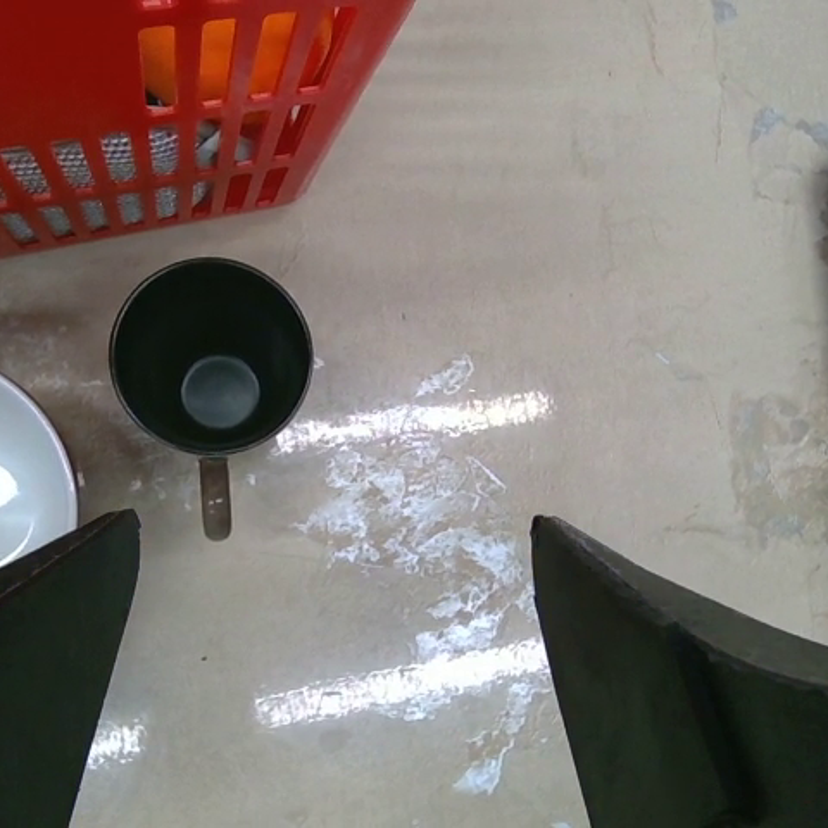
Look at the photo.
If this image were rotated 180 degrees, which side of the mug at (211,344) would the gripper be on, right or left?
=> left
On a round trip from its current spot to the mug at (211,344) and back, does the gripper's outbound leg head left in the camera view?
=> yes
